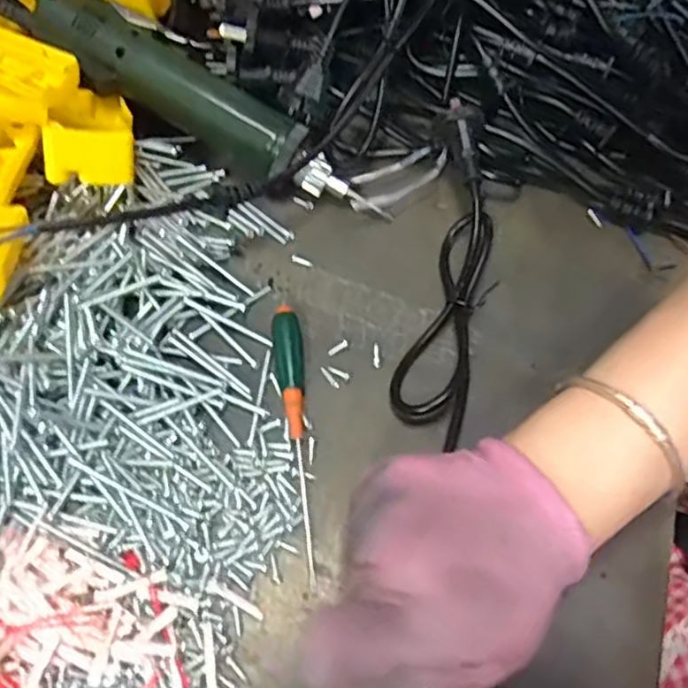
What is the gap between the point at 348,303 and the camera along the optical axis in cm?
37.8

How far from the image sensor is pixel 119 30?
38.6 cm

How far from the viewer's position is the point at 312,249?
15.55 inches

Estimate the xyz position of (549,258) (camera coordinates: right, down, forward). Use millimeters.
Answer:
(134, -56, 412)

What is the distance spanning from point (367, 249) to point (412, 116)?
0.374 feet

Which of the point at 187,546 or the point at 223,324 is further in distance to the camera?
the point at 223,324

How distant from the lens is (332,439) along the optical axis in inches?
13.30

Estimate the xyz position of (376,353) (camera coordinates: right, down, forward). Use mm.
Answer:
(19, 5, 362)

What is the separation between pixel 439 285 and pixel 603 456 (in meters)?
0.16

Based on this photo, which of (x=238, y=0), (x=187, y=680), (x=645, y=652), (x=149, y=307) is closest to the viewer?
(x=187, y=680)

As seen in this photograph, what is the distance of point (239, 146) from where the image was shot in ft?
1.28

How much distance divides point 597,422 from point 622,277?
17.3 centimetres

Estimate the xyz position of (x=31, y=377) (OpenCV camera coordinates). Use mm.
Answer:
(-156, 16, 308)

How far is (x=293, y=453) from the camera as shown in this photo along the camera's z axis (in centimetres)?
32.9

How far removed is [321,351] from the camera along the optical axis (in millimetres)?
362

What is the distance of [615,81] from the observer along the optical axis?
0.42 meters

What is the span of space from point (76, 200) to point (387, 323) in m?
0.20

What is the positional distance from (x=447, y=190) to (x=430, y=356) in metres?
0.13

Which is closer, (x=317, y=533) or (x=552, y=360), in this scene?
(x=317, y=533)

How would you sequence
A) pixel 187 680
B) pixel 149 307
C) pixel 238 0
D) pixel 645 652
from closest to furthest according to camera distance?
1. pixel 187 680
2. pixel 645 652
3. pixel 149 307
4. pixel 238 0

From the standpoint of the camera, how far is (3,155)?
1.206ft

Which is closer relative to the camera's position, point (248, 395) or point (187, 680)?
point (187, 680)

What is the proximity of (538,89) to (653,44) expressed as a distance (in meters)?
0.08
